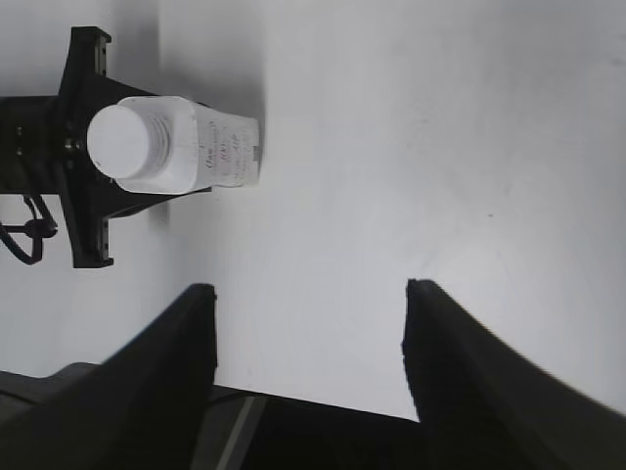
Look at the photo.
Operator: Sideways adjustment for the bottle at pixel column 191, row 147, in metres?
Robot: left by 0.069
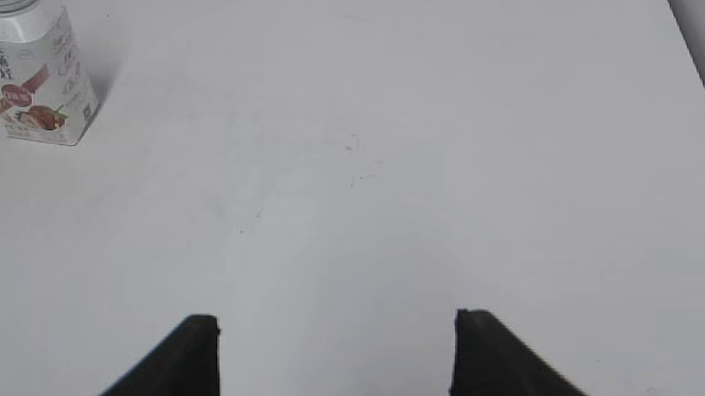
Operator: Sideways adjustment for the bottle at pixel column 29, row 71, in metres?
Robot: left by 0.200
